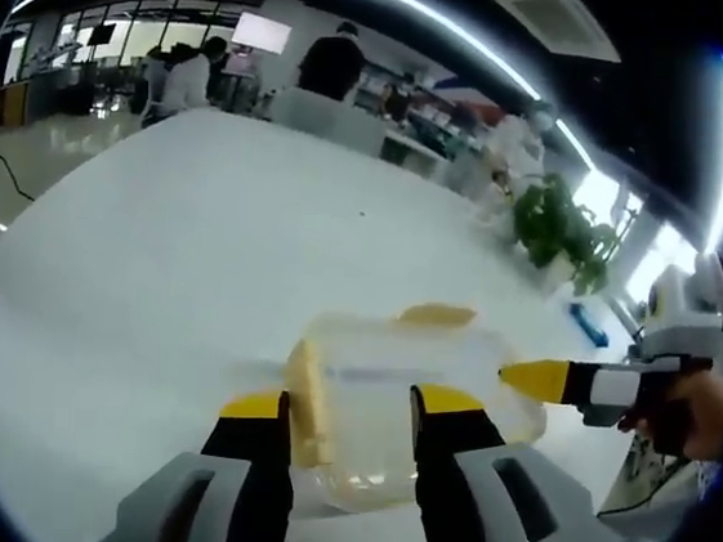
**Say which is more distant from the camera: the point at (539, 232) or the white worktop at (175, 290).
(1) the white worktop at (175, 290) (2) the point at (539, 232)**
2

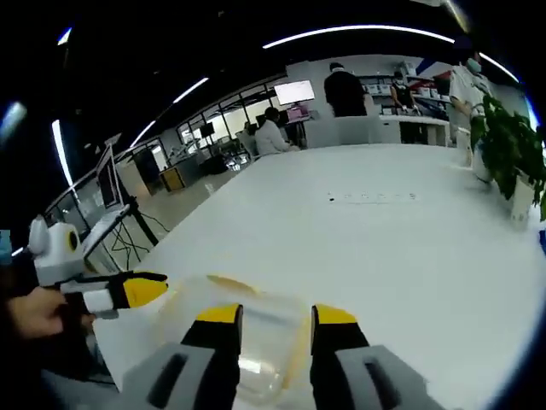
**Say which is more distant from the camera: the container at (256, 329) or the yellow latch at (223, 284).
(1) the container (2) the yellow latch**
2

